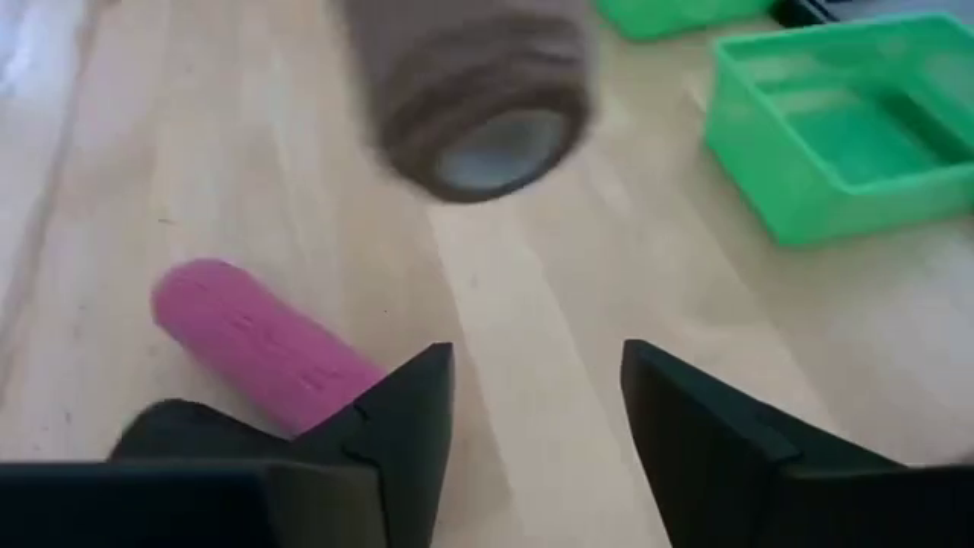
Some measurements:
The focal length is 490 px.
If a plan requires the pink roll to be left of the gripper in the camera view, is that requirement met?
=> yes
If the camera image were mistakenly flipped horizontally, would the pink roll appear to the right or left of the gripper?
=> right
